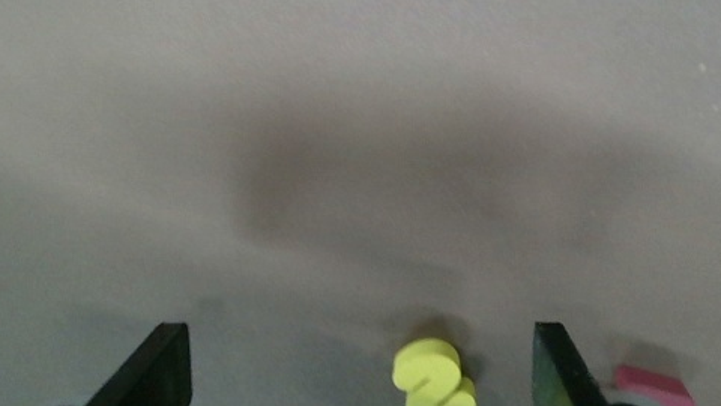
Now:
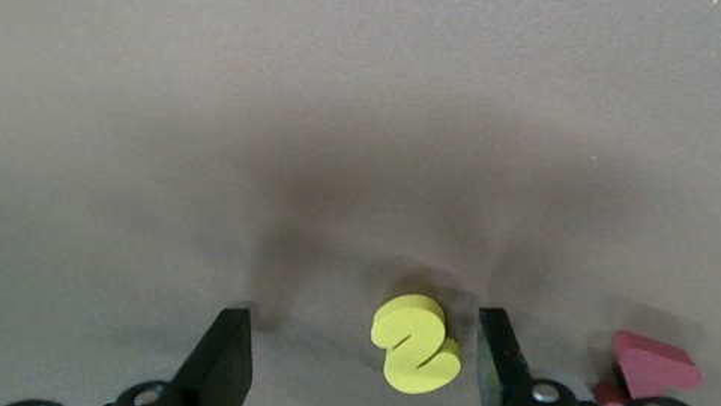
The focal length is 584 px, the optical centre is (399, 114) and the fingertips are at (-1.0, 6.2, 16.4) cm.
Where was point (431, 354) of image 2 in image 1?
[449, 393]
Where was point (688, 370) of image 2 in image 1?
[684, 402]
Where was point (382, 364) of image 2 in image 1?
[402, 404]
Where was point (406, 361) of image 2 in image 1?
[426, 401]
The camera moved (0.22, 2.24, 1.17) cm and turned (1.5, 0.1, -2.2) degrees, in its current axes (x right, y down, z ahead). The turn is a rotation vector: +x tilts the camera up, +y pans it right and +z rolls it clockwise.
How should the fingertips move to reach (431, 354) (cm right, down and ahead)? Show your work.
In image 1: (449, 393)
Lens distortion: small
With the camera's turn undone = (449, 393) rotated by (-1.5, -0.1, 2.2) degrees = (437, 414)
Disparity in y = 414 - 354 = 60 px
Pixels from centre = 414 - 114 = 300 px
Depth = (focal length × move down - pixels from centre × move ahead) / disparity = (584 × 2.24 - 300 × 1.17) / 60 = (1308.16 - 351) / 60 = 957.16 / 60 = 16.0 cm
Right of the camera = (x - centre x) × depth / focal length = (431 - 399) × 16.0 / 584 = 0.9 cm
Down from the camera = (y - centre y) × depth / focal length = (354 - 114) × 16.0 / 584 = 6.6 cm
Offset = (right, down, depth) - fingertips = (0.9, 6.6, 16.0) - (-1.0, 6.2, 16.4) = (1.9, 0.4, -0.4) cm
Would the fingertips close on that exact spot? yes
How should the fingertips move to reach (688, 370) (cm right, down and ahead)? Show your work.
In image 1: (684, 402)
Lens distortion: small
With the camera's turn undone = (684, 402) rotated by (-1.5, -0.1, 2.2) degrees = (675, 432)
Disparity in y = 432 - 370 = 62 px
Pixels from centre = 432 - 114 = 318 px
Depth = (focal length × move down - pixels from centre × move ahead) / disparity = (584 × 2.24 - 318 × 1.17) / 62 = (1308.16 - 372.06) / 62 = 936.1 / 62 = 15.1 cm
Right of the camera ≈ 7.6 cm
Down from the camera ≈ 6.7 cm
Offset = (right, down, depth) - fingertips = (7.6, 6.7, 15.1) - (-1.0, 6.2, 16.4) = (8.6, 0.5, -1.3) cm
Would the fingertips close on that exact spot? no
